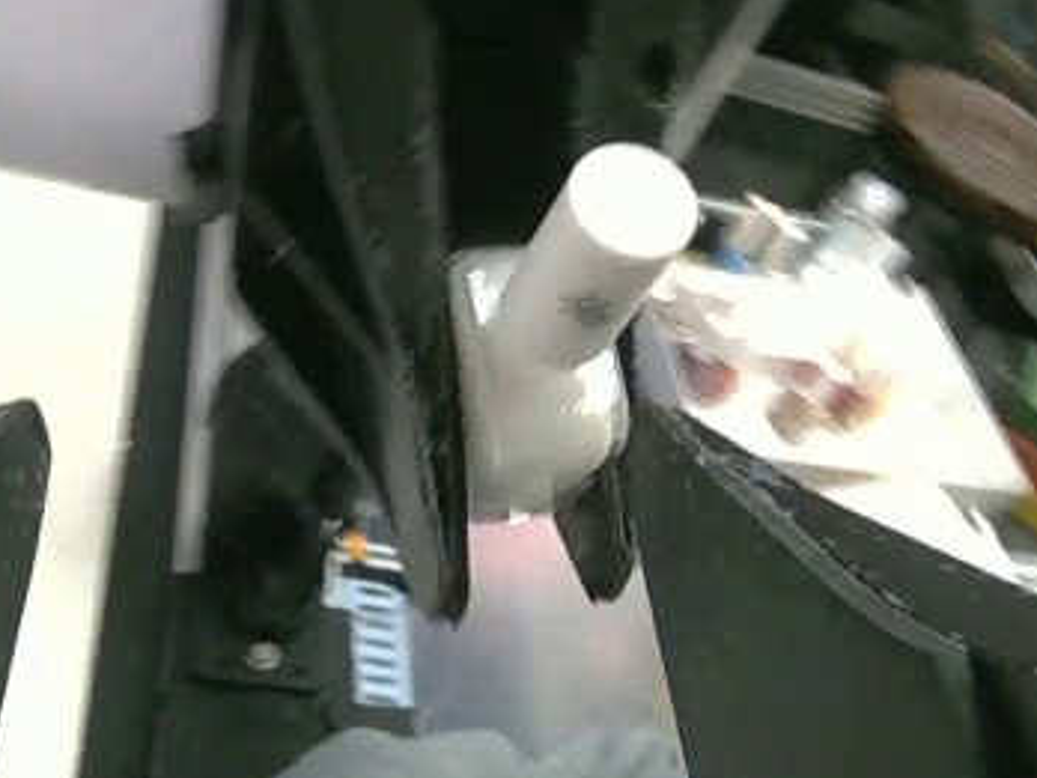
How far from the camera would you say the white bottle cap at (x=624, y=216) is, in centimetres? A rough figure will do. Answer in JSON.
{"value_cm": 14}
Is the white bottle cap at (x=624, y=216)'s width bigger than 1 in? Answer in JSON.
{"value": false}
